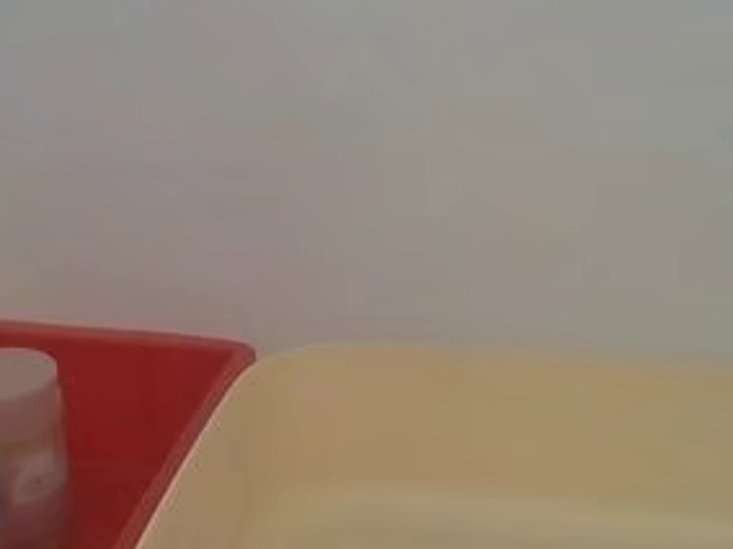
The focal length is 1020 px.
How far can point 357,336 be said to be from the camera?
0.529 meters

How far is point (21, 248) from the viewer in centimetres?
54.6

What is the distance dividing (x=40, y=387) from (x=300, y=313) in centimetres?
18.0

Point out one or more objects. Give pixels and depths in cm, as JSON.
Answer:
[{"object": "cream bin", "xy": [600, 470], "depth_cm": 43.6}]

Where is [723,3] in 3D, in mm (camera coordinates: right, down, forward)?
(140, -105, 432)

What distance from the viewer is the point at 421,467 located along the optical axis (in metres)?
0.451

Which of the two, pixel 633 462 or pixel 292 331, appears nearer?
pixel 633 462

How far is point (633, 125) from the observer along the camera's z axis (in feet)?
1.513

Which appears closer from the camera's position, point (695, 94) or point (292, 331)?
point (695, 94)

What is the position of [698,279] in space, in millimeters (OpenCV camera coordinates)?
(150, 4, 485)

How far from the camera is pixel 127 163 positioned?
20.54 inches

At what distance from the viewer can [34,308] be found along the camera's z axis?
21.96 inches

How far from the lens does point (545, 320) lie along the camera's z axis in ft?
1.676

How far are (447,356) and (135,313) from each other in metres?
0.195

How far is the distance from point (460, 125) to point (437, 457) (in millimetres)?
151

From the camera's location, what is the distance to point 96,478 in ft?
1.497

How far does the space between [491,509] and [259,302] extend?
16.8 centimetres

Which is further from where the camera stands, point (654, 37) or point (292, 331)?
point (292, 331)
